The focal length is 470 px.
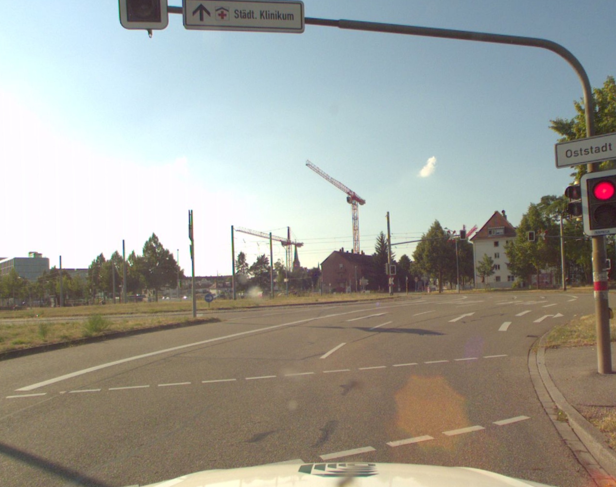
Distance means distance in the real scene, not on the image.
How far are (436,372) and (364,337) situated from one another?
579cm

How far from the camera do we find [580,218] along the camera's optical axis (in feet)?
197

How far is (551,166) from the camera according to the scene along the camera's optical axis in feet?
25.0

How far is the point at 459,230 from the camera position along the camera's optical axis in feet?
154

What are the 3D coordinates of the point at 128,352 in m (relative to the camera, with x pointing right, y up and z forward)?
(-4.42, -2.70, 11.74)

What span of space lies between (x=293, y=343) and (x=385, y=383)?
5.76 metres

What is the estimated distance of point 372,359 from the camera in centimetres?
949

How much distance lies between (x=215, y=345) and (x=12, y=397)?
6.14 metres

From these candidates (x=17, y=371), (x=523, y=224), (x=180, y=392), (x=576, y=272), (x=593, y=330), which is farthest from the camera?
(x=576, y=272)

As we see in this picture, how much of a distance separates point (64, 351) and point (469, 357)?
33.6 ft

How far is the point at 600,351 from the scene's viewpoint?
9.01 m

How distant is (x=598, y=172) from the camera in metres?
15.5

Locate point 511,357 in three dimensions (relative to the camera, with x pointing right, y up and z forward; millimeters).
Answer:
(4172, -2304, 9263)

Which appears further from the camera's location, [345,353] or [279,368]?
[345,353]

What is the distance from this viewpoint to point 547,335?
11.4m

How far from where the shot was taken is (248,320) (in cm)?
2179

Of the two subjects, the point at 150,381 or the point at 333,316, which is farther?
the point at 333,316

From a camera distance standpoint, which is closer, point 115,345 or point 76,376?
point 76,376

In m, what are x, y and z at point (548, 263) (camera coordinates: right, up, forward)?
(31.09, -2.62, 59.27)

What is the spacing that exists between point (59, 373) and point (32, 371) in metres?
0.81

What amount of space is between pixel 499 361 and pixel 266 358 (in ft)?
15.7

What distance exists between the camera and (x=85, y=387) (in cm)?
751

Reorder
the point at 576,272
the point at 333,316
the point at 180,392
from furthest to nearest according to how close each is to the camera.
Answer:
the point at 576,272, the point at 333,316, the point at 180,392
